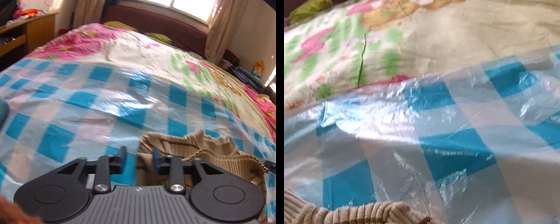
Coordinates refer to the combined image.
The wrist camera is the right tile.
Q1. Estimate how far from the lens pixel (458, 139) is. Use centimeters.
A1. Depth: 24.4 centimeters.

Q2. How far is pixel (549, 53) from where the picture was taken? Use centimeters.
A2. I'd say 36.0 centimeters.

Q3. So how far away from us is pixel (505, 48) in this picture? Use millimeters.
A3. Roughly 400 millimeters.

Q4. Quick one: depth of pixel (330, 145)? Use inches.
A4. Roughly 11.3 inches from the viewpoint.

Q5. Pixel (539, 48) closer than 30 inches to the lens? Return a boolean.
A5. True

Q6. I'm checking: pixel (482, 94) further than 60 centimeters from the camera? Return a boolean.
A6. False

